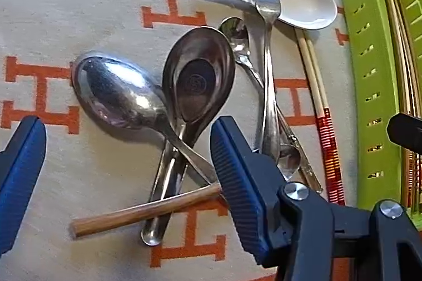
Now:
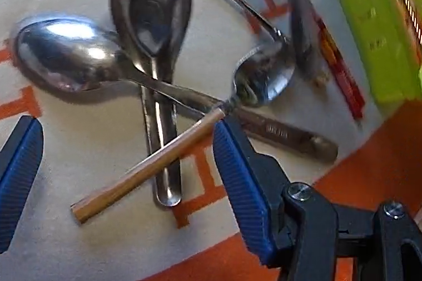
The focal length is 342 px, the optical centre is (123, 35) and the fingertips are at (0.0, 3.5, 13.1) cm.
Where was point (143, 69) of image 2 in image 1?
[174, 127]
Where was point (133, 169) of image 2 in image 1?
[132, 208]
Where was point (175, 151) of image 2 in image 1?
[173, 203]
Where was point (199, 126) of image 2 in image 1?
[201, 192]
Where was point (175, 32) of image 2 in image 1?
[209, 108]
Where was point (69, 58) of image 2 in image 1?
[118, 97]
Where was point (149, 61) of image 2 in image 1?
[181, 123]
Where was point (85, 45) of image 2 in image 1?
[135, 92]
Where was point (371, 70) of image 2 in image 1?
[362, 195]
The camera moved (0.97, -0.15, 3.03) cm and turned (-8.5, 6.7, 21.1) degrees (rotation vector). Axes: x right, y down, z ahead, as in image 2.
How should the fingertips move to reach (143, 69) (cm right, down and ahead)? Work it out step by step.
Match in image 1: (174, 127)
Lens distortion: too large to triangulate
Estimated depth ≈ 17.3 cm
Right of the camera = (x - centre x) * depth / focal length = (143 - 123) * 17.3 / 342 = 1.0 cm
Down from the camera = (y - centre y) * depth / focal length = (69 - 35) * 17.3 / 342 = 1.7 cm
Offset = (right, down, depth) - fingertips = (1.0, 1.7, 17.3) - (0.0, 3.5, 13.1) = (1.0, -1.8, 4.2) cm
Between the fingers? no
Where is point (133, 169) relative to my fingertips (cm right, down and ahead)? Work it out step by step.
Match in image 1: (132, 208)
Lens distortion: too large to triangulate
Estimated depth ≈ 15.5 cm
Right of the camera ≈ 0.4 cm
Down from the camera ≈ 6.4 cm
Offset = (right, down, depth) - fingertips = (0.4, 6.4, 15.5) - (0.0, 3.5, 13.1) = (0.4, 2.9, 2.4) cm
Between the fingers? no
